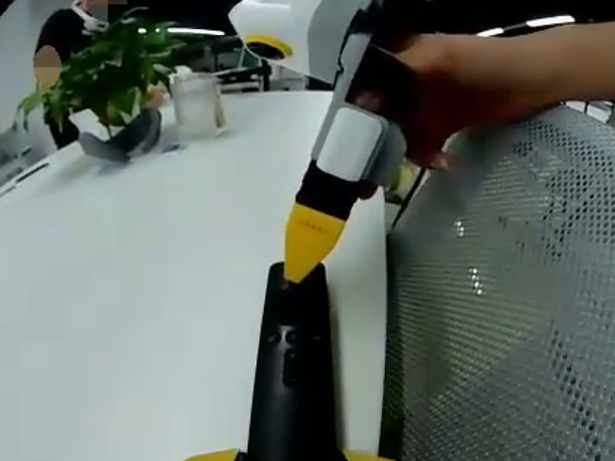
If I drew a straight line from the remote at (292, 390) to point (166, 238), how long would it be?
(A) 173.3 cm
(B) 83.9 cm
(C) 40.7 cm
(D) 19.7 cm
D
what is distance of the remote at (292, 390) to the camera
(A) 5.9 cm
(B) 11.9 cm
B
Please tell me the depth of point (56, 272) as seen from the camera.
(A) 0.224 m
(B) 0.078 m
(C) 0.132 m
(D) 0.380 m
A
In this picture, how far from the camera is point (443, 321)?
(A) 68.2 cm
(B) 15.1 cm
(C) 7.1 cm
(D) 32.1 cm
B
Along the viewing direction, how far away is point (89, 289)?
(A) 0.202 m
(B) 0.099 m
A
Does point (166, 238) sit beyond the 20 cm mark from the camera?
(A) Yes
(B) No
A
